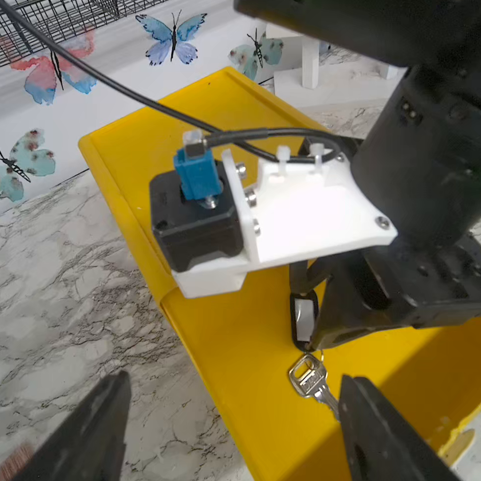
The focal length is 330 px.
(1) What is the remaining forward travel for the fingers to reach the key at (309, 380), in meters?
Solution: Approximately 0.093 m.
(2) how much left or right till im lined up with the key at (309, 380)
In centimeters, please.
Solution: 5.5 cm to the right, approximately.
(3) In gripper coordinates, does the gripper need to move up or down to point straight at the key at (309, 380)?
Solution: Move down.
